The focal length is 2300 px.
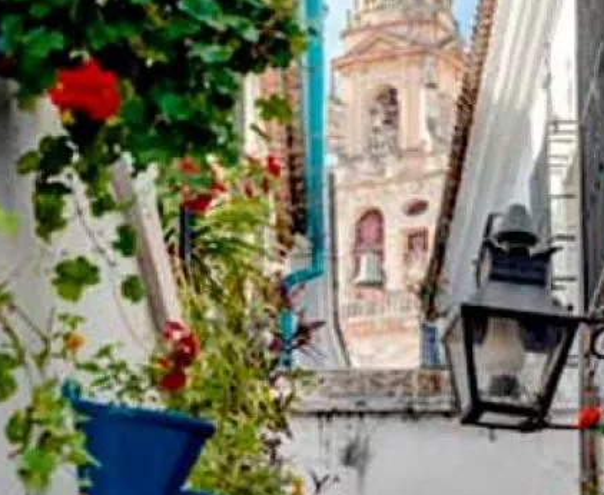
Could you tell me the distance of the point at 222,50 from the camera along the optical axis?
3.79 meters

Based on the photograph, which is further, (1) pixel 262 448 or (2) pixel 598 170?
(2) pixel 598 170

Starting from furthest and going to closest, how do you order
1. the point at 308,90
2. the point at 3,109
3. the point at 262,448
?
the point at 308,90, the point at 262,448, the point at 3,109

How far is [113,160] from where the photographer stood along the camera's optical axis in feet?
12.7

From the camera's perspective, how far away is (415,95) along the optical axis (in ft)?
235

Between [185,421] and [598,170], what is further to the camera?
[598,170]

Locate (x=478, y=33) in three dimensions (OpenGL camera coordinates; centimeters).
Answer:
(157, 190, -2035)

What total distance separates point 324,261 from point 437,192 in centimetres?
5189

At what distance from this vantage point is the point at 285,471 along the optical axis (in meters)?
10.3

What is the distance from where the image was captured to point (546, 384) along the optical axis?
6.66m

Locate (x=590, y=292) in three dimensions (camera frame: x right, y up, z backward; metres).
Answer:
(1.57, -0.24, -12.47)

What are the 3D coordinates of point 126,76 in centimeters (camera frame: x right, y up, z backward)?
(-29, 28, -377)

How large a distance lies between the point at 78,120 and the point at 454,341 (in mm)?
3191

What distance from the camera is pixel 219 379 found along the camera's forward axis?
22.0ft

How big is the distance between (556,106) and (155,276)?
379 inches

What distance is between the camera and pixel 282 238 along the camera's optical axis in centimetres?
1019

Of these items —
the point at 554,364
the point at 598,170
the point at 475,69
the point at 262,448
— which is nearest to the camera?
the point at 554,364

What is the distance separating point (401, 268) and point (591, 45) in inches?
2300

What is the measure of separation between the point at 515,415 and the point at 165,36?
324 centimetres

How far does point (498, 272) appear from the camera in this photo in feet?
22.2

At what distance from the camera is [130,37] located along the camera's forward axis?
3.69 metres

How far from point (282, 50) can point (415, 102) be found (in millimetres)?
67570

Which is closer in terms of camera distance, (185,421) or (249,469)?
(185,421)
